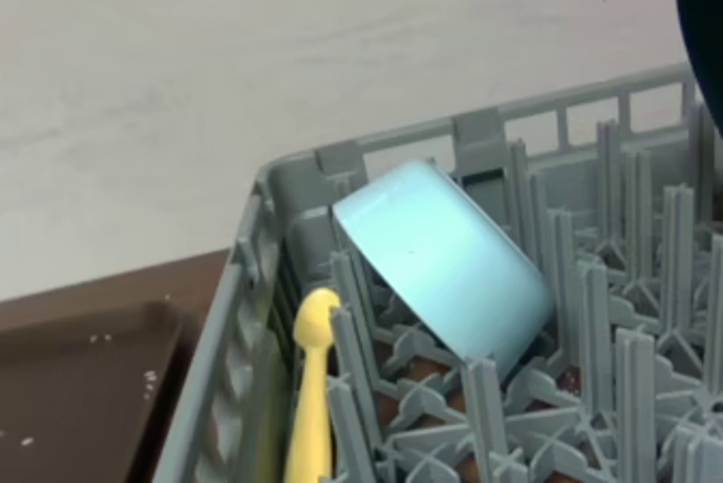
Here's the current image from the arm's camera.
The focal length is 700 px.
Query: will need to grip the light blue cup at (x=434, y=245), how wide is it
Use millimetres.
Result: 52 mm
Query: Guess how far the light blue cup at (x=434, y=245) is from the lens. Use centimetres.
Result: 30.2 cm.
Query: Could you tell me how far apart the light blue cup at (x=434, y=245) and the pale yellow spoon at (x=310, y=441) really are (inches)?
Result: About 4.3 in, straight-line.
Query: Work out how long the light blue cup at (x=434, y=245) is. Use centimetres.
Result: I'd put the light blue cup at (x=434, y=245) at 10.3 cm.
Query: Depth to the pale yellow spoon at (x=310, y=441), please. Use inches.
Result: Depth: 13.2 in.
